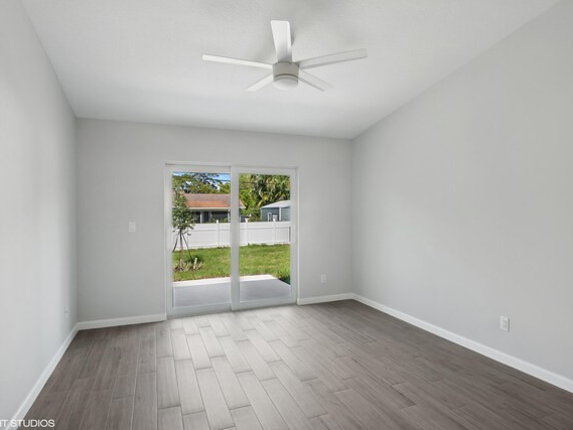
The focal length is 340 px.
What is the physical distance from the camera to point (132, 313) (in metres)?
4.29

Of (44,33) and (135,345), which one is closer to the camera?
(44,33)

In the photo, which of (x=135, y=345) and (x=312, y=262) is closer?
(x=135, y=345)

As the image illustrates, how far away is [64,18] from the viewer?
8.38 feet

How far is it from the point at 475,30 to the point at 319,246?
129 inches

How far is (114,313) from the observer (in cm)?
422

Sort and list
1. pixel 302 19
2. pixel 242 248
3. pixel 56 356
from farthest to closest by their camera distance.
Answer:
1. pixel 242 248
2. pixel 56 356
3. pixel 302 19

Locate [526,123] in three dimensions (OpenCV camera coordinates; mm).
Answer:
(2047, -783, 2885)

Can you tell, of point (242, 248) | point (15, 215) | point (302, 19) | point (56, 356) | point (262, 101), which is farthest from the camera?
point (242, 248)

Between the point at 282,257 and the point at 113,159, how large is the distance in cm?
257

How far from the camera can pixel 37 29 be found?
2.64 meters

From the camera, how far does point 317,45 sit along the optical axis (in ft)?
9.74

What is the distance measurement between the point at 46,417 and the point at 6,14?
99.9 inches

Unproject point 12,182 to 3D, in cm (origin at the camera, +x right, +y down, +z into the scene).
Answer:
(-167, -20, 216)

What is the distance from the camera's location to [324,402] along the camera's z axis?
2452mm

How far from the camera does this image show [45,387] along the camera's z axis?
2726 millimetres

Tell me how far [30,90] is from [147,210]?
2.01 metres

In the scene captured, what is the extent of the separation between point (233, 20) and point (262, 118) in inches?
71.0

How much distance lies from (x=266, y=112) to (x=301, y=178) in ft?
3.95

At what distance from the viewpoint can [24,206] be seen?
93.4 inches

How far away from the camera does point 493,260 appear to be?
3165mm

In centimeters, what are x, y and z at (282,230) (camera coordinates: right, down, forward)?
(-6, 22, 511)

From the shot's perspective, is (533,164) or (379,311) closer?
(533,164)
